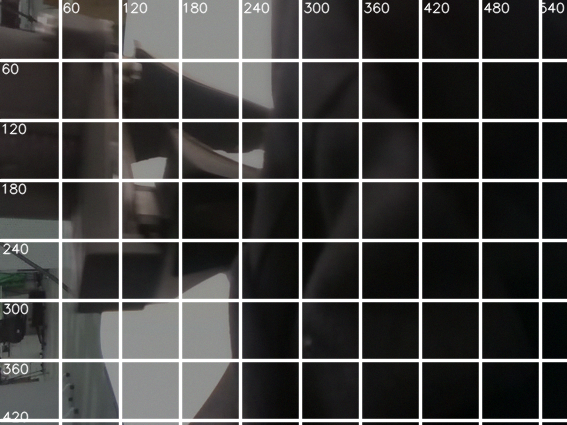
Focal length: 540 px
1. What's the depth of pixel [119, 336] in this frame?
55.0 centimeters
